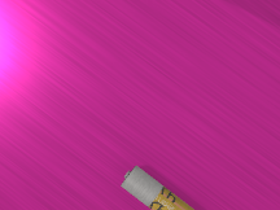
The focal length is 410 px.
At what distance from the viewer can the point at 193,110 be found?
227mm

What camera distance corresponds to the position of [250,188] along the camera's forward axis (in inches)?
8.86

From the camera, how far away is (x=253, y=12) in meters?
0.220

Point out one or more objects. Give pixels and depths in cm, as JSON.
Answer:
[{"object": "battery", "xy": [165, 202], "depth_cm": 21.9}]

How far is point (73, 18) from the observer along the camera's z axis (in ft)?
0.770

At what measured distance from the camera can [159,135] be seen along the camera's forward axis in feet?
0.758
